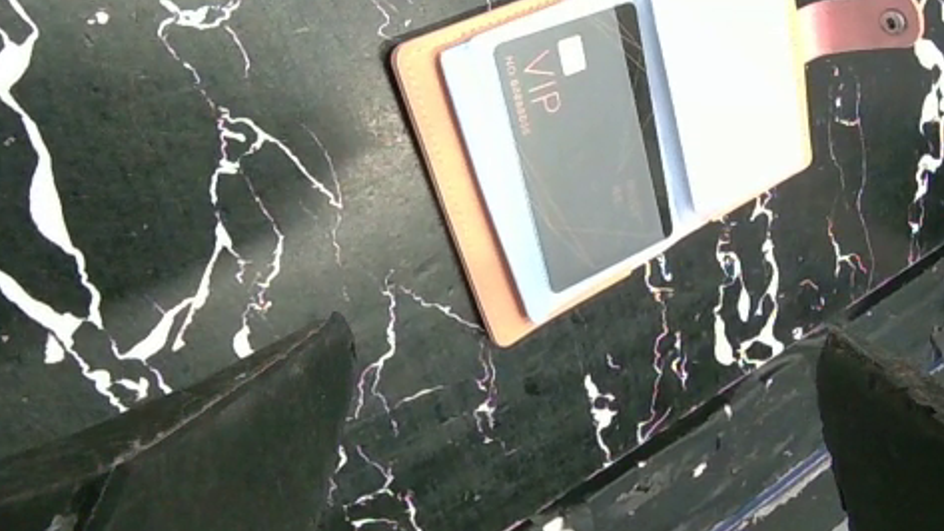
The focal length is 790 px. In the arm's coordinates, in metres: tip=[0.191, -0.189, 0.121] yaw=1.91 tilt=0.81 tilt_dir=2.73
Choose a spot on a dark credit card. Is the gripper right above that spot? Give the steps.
Dark credit card: at (575, 84)
Where the gripper would land: (377, 209)
Gap right in the picture ≈ 0.064 m
Gap up in the picture ≈ 0.033 m
Picture right, in the arm's axes = (cos(yaw), sin(yaw)) = (cos(1.91), sin(1.91)) = (-0.333, 0.943)
Picture up, in the arm's axes = (-sin(yaw), cos(yaw)) = (-0.943, -0.333)
Move = gap right · picture right + gap up · picture up = 0.064 · (-0.333, 0.943) + 0.033 · (-0.943, -0.333) = (-0.052, 0.049) m
New position = tip + move = (0.191, -0.189) + (-0.052, 0.049) = (0.139, -0.140) m
Length of the move = √((-0.052)² + 0.049²) = 0.071 m
Lined up (within 0.02 m)? 0.071 ≥ 0.02, so no
